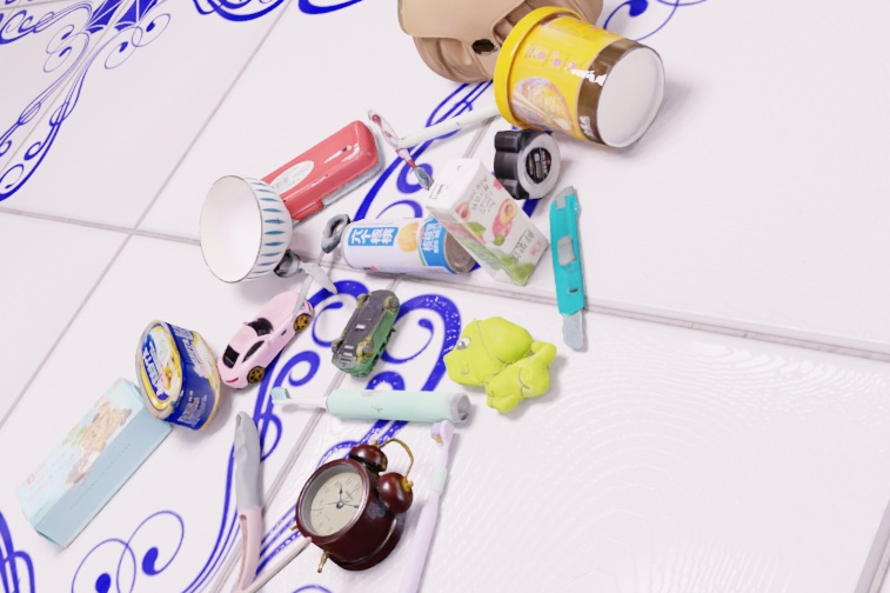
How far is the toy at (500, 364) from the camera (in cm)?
90.5
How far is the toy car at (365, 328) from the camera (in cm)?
101.9
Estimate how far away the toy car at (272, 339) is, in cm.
111.3
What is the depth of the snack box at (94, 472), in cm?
114.7
